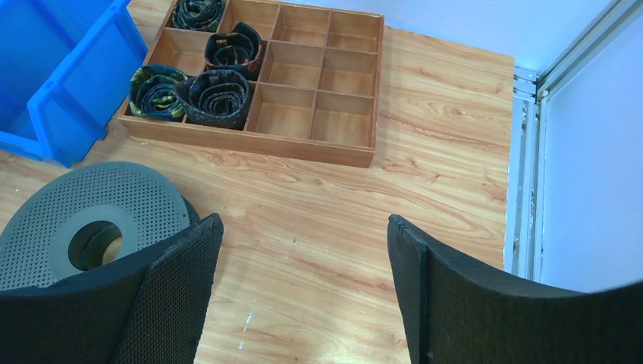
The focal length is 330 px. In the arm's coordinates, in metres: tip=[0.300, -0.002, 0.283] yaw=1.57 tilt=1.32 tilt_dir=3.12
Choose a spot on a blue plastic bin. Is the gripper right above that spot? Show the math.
Blue plastic bin: pixel (57, 114)
Going straight down, the gripper lands at: (300, 295)
Error right in the picture ≈ -0.301 m
Error up in the picture ≈ 0.197 m
Picture right, in the arm's axes = (cos(yaw), sin(yaw)) = (cos(1.57), sin(1.57)) = (0.001, 1.000)
Picture up, in the arm's axes = (-sin(yaw), cos(yaw)) = (-1.000, 0.001)
Move = error right × picture right + error up × picture up = -0.301 × (0.001, 1.000) + 0.197 × (-1.000, 0.001) = (-0.197, -0.301) m
New position = tip + move = (0.300, -0.002) + (-0.197, -0.301) = (0.103, -0.303) m
Length of the move = √((-0.197)² + (-0.301)²) = 0.360 m
Lined up (within 0.02 m)? 0.360 ≥ 0.02, so no
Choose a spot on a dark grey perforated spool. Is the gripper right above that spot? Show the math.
Dark grey perforated spool: pixel (117, 192)
Going straight down, the gripper lands at: (300, 295)
Error right in the picture ≈ -0.211 m
Error up in the picture ≈ 0.101 m
Picture right, in the arm's axes = (cos(yaw), sin(yaw)) = (cos(1.57), sin(1.57)) = (0.001, 1.000)
Picture up, in the arm's axes = (-sin(yaw), cos(yaw)) = (-1.000, 0.001)
Move = error right × picture right + error up × picture up = -0.211 × (0.001, 1.000) + 0.101 × (-1.000, 0.001) = (-0.101, -0.211) m
New position = tip + move = (0.300, -0.002) + (-0.101, -0.211) = (0.199, -0.213) m
Length of the move = √((-0.101)² + (-0.211)²) = 0.234 m
Lined up (within 0.02 m)? 0.234 ≥ 0.02, so no
